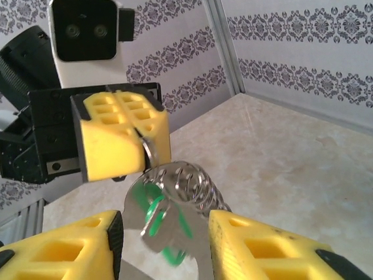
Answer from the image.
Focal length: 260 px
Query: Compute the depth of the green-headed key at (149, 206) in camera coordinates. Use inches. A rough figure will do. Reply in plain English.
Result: 5 in, roughly.
